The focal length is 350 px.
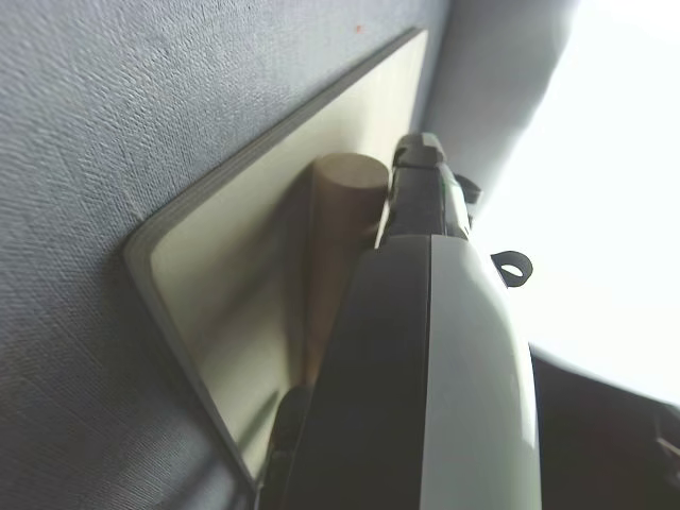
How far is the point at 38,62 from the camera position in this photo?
0.050 metres

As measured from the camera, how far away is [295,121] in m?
0.116
